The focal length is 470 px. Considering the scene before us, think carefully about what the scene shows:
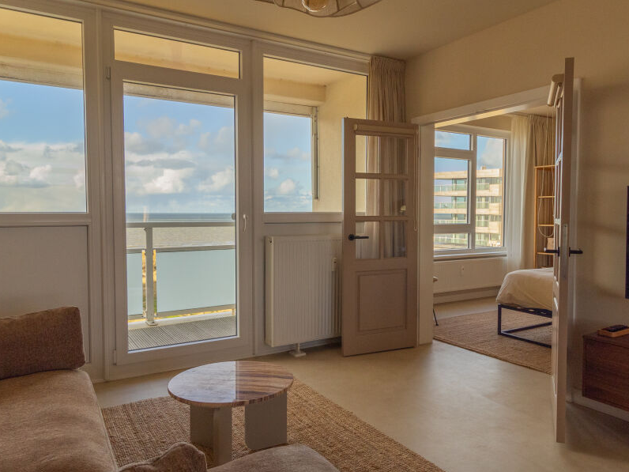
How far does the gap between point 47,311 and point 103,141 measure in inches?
54.1

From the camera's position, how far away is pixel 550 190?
23.0 feet

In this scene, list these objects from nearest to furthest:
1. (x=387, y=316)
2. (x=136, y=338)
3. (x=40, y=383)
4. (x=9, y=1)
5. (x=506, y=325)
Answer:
(x=40, y=383)
(x=9, y=1)
(x=136, y=338)
(x=387, y=316)
(x=506, y=325)

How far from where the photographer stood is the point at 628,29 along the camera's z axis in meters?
2.97

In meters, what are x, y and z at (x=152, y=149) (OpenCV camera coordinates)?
(-1.22, -0.65, 3.45)

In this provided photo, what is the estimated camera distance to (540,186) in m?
7.02

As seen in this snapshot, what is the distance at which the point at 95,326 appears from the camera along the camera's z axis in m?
3.20

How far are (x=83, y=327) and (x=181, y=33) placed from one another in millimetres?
2281

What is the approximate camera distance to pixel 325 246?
4155 mm

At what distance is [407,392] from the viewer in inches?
128

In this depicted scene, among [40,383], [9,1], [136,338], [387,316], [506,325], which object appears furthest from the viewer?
[506,325]

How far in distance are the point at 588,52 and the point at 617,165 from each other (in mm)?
756

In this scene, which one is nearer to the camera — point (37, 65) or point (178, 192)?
point (37, 65)

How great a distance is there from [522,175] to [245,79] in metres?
4.71

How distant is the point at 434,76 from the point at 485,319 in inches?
109

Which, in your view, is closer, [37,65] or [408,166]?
[37,65]

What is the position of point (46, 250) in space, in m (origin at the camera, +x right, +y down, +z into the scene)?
(-1.81, 0.10, 3.02)

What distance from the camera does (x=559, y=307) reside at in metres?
2.62

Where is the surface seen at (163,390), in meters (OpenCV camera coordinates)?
(-1.05, 1.07, 3.14)

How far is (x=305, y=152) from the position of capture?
4.24m

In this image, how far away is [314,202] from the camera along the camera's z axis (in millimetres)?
4289

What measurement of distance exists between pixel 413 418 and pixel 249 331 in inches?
61.3

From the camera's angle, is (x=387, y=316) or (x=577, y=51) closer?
(x=577, y=51)
